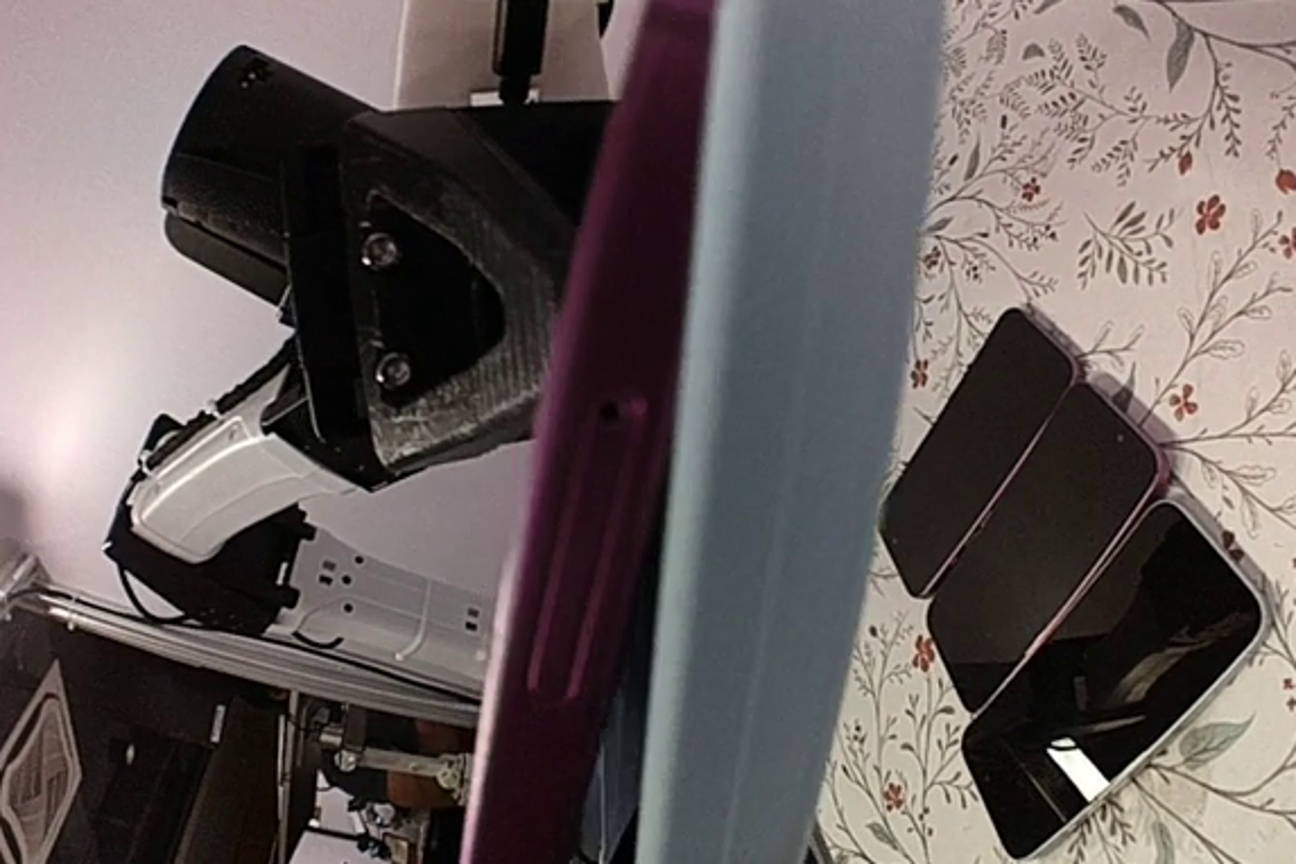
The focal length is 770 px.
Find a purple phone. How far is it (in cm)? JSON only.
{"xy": [605, 415], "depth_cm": 5.6}
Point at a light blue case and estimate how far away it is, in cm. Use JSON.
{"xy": [826, 48], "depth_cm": 3.9}
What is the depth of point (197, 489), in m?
0.327
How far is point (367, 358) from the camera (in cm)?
13.3
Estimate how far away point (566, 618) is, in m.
0.060
